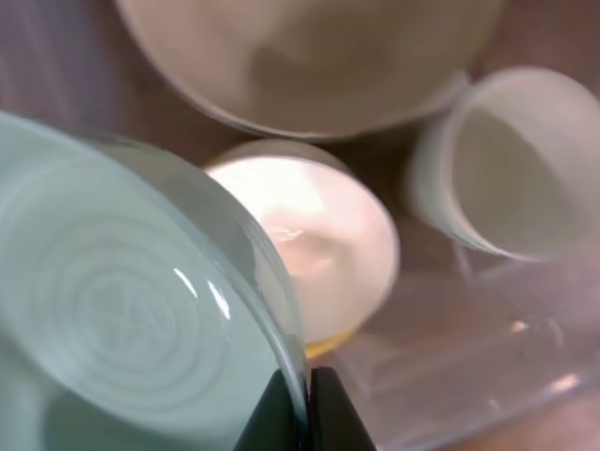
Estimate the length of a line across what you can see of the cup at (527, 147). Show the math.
True size: about 8.0 cm
Edge pixels: (477, 249), (564, 74)
Apparent size = sqrt((564 - 477)^2 + (249 - 74)^2) = 195 px
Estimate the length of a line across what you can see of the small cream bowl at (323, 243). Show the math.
True size: about 10.8 cm
Edge pixels: (268, 140), (367, 318)
Apparent size = sqrt((367 - 268)^2 + (318 - 140)^2) = 204 px
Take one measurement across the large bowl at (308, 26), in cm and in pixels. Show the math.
True size: about 17.6 cm
Edge pixels: (138, 44), (484, 44)
Apparent size = 484 - 138 = 346 px
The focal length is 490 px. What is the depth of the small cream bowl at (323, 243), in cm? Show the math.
Depth = focal length * true size / apparent size = 490 * 10.8 / 204 = 25.9 cm
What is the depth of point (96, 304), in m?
0.122
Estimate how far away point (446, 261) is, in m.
0.329
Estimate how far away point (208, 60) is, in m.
0.276
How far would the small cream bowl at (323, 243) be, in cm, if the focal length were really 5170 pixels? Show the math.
Depth = focal length * true size / apparent size = 5170 * 10.8 / 204 = 273.7 cm
